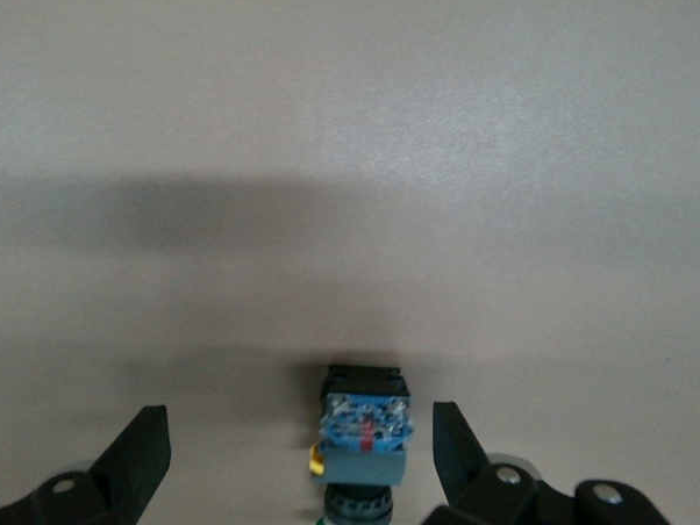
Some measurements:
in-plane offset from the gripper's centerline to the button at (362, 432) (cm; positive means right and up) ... [2, -1]
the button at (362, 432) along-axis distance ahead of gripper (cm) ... 1
